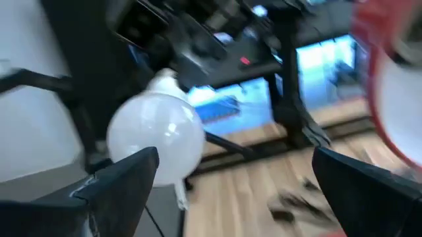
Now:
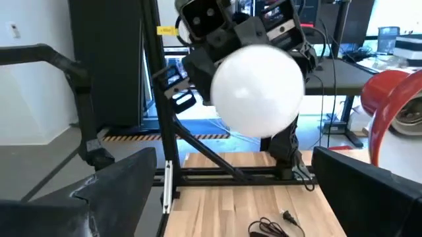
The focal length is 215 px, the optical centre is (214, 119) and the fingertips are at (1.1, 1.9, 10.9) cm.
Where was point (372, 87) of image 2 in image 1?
[364, 14]
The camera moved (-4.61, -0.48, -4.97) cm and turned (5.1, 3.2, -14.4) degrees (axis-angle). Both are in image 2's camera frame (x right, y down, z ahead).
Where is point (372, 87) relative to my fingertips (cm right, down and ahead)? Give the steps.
Same point in image 1: (364, 14)
Lens distortion: small
Without the rotation = (364, 14) rotated by (-5.1, -3.2, 14.4) degrees = (360, 76)
Disparity in x = 360 − 372 = -12 px
Pixels from centre = 360 − 214 = 146 px
Depth = (focal length × move right − pixels from centre × move ahead) ÷ disparity = (215 × (-4.61) − 146 × (-4.97)) ÷ (-12) = (-991.15 − (-725.62)) ÷ (-12) = -265.53 ÷ (-12) = 22.1 cm
Right of the camera ≈ 16.4 cm
Down from the camera ≈ -3.3 cm
From the fingertips = (right, down, depth) − fingertips = (16.4, -3.3, 22.1) − (1.1, 1.9, 10.9) = (15.3, -5.2, 11.2) cm
Between the fingers? no
